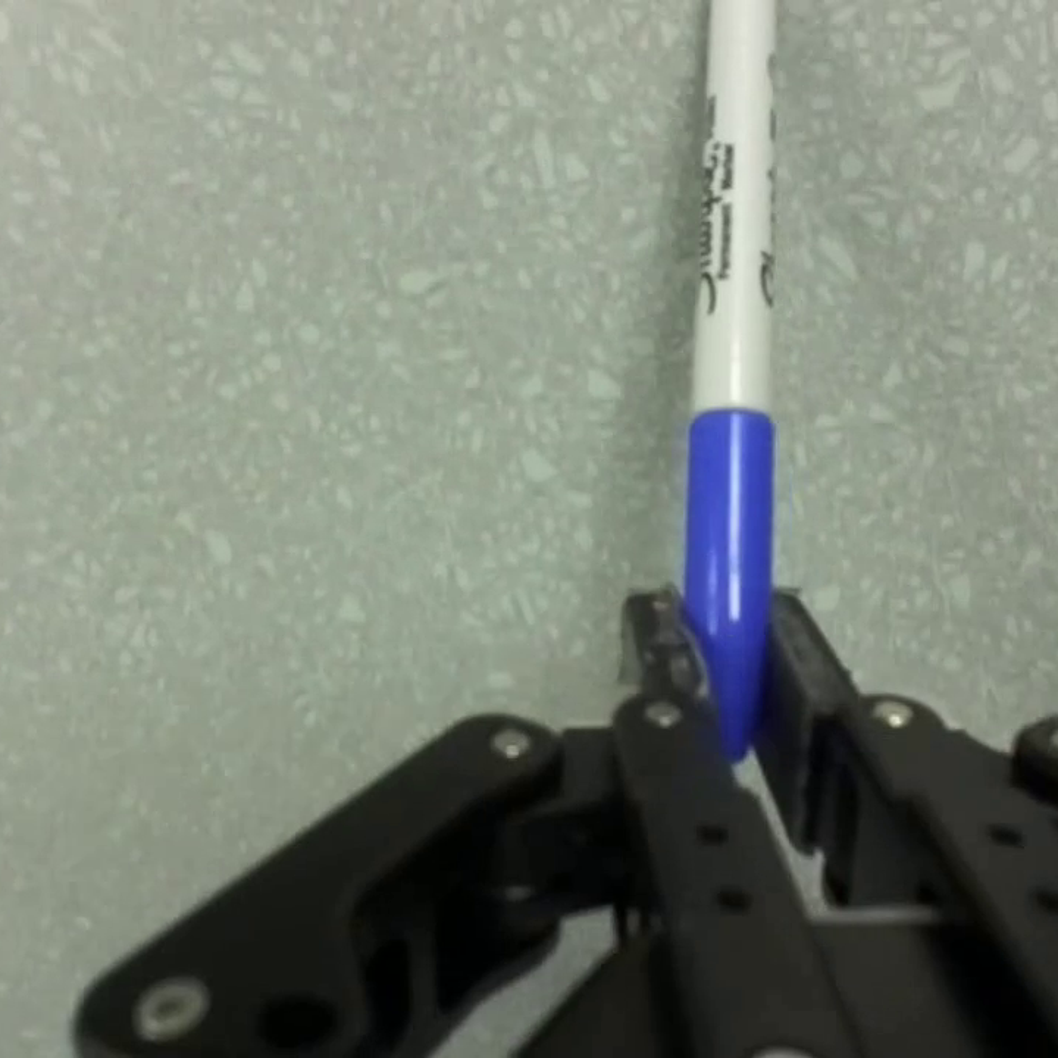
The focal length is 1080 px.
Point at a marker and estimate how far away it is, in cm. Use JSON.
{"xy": [732, 428], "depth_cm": 16.2}
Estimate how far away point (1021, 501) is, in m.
0.208
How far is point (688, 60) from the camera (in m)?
0.193
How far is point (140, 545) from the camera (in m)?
0.247
